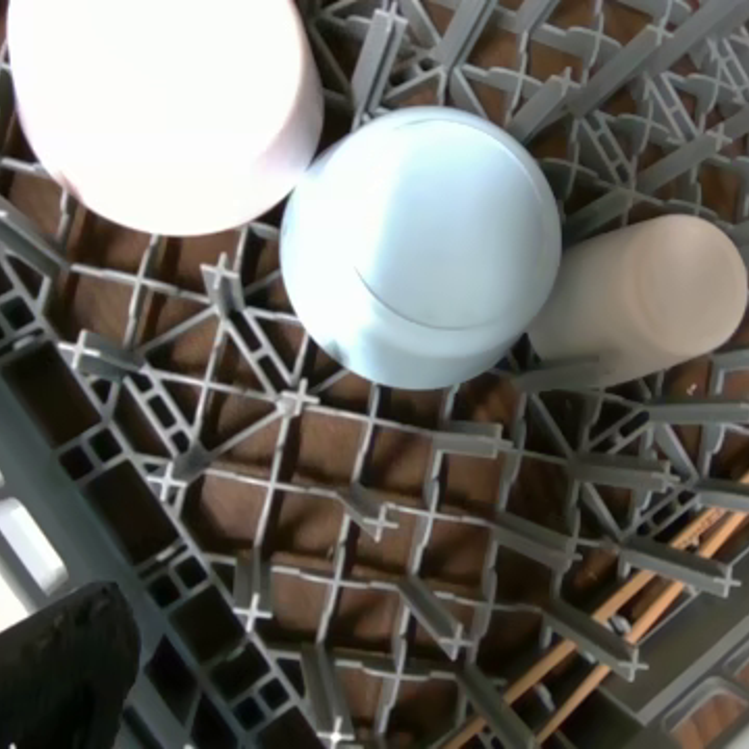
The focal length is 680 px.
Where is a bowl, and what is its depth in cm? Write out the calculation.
Position in the image: (423, 238)
Endpoints: (321, 346), (522, 146)
Size in the image = √((522 - 321)² + (346 - 146)²) = 284 px
Actual size ≈ 11.2 cm
Distance from the camera = focal length × actual size / size in the image = 680 × 11.2 / 284 = 26.8 cm
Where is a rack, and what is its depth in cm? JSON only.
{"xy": [288, 396], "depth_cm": 31.2}
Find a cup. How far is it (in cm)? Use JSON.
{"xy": [641, 302], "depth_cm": 26.5}
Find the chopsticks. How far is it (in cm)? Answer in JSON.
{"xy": [660, 602], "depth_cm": 34.8}
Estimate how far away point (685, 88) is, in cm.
38.1
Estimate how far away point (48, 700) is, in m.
0.076
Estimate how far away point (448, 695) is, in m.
0.330
